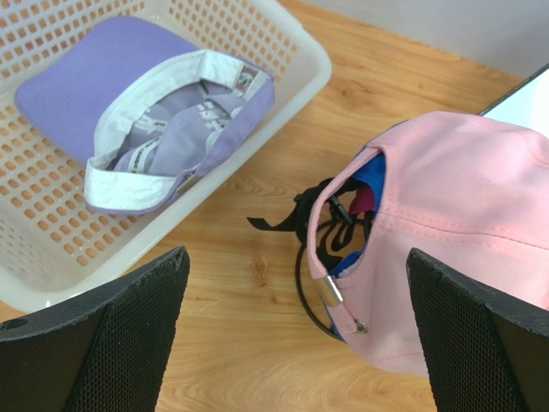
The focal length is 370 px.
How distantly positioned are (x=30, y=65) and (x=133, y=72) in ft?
0.31

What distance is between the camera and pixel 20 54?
1.224ft

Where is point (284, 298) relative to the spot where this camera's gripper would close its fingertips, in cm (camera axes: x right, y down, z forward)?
(0.2, 7.6, 23.9)

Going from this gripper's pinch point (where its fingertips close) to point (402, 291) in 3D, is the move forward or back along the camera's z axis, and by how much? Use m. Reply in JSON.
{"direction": "forward", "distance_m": 0.063}

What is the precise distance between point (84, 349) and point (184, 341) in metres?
0.29

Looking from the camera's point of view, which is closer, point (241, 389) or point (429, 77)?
point (241, 389)

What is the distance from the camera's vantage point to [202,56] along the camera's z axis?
0.39 metres

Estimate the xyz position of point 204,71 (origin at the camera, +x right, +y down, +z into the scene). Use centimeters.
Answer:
(-7.2, -14.0, 39.3)

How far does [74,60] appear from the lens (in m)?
0.40

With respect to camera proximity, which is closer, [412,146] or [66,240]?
[412,146]

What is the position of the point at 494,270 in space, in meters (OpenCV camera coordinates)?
(0.121, 0.036, 0.195)

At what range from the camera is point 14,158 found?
36.2cm

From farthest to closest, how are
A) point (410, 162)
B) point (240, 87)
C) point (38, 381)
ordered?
point (240, 87), point (410, 162), point (38, 381)

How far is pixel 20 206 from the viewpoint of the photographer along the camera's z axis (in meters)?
0.35

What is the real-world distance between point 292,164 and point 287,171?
1.2 cm

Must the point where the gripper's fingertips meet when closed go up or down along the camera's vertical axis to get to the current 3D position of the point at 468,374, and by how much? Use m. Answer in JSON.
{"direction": "down", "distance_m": 0.023}

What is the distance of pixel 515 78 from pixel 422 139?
22.64 inches

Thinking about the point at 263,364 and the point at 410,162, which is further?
the point at 263,364

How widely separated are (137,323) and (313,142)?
39.4 cm

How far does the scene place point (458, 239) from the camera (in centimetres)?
20.4

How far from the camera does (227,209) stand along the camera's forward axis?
0.41 meters

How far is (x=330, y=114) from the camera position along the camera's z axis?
0.50 metres

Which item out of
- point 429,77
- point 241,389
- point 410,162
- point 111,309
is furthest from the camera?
point 429,77

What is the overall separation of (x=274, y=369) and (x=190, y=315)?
97mm

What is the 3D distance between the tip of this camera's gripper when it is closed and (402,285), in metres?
0.10

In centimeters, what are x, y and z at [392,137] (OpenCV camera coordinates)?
(7.9, -4.6, 24.4)

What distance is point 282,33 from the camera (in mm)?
396
